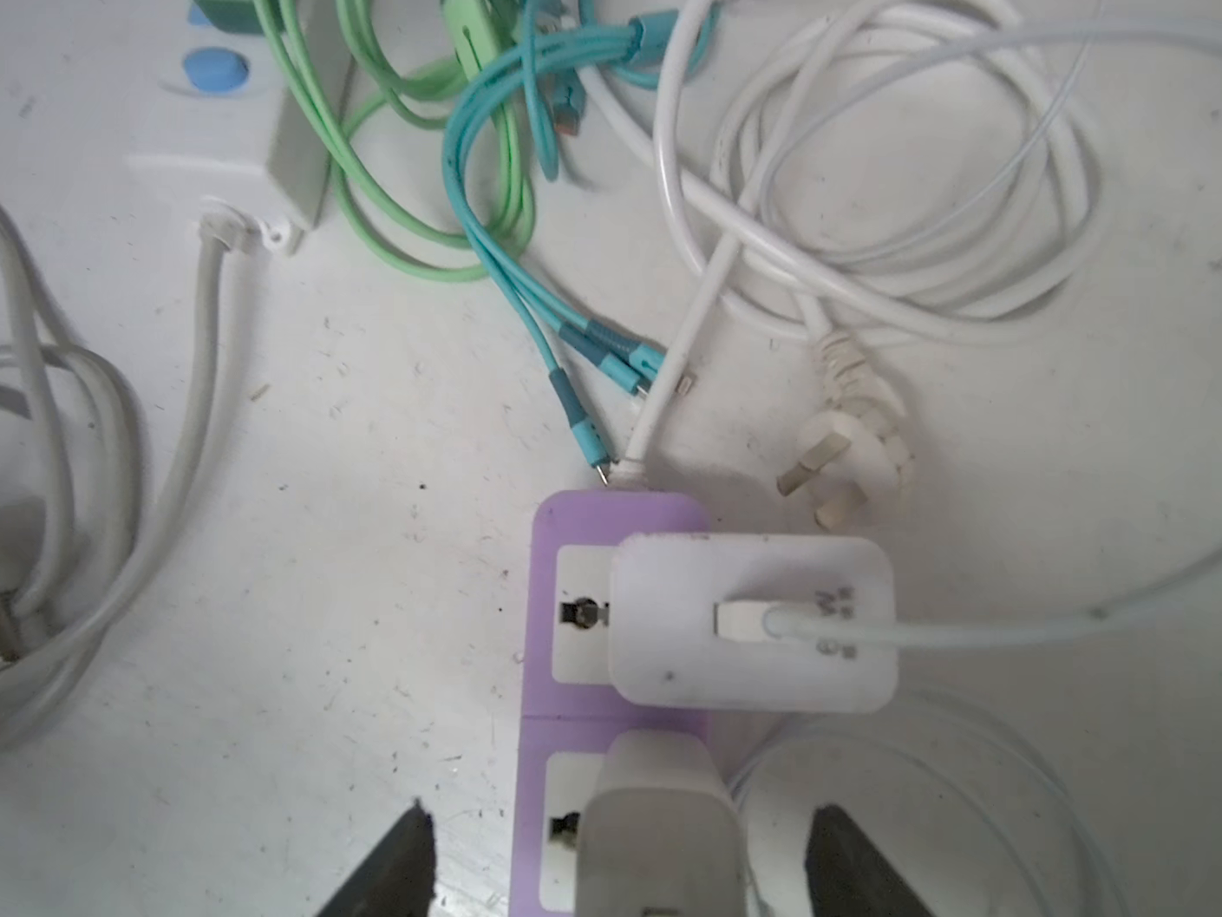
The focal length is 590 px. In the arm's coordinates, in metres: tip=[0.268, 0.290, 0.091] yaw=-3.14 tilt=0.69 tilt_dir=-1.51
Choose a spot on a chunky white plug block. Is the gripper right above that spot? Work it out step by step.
Chunky white plug block: at (689, 581)
Spot straight below the gripper: (619, 835)
Error right in the picture ≈ 0.013 m
Error up in the picture ≈ 0.039 m
Picture right, in the arm's axes = (cos(yaw), sin(yaw)) = (cos(-3.14), sin(-3.14)) = (-1.000, -0.002)
Picture up, in the arm's axes = (-sin(yaw), cos(yaw)) = (0.002, -1.000)
Move = error right · picture right + error up · picture up = 0.013 · (-1.000, -0.002) + 0.039 · (0.002, -1.000) = (-0.013, -0.039) m
New position = tip + move = (0.268, 0.290) + (-0.013, -0.039) = (0.255, 0.251) m
Length of the move = √((-0.013)² + (-0.039)²) = 0.041 m
Lined up (within 0.02 m)? 0.041 ≥ 0.02, so no
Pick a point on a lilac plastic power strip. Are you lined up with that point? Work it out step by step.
Lilac plastic power strip: at (573, 718)
Spot straight below the gripper: (619, 835)
Error right in the picture ≈ -0.014 m
Error up in the picture ≈ 0.011 m
Picture right, in the arm's axes = (cos(yaw), sin(yaw)) = (cos(-3.14), sin(-3.14)) = (-1.000, -0.002)
Picture up, in the arm's axes = (-sin(yaw), cos(yaw)) = (0.002, -1.000)
Move = error right · picture right + error up · picture up = -0.014 · (-1.000, -0.002) + 0.011 · (0.002, -1.000) = (0.014, -0.011) m
New position = tip + move = (0.268, 0.290) + (0.014, -0.011) = (0.282, 0.279) m
Length of the move = √(0.014² + (-0.011)²) = 0.018 m
Lined up (within 0.02 m)? 0.018 < 0.02, so yes
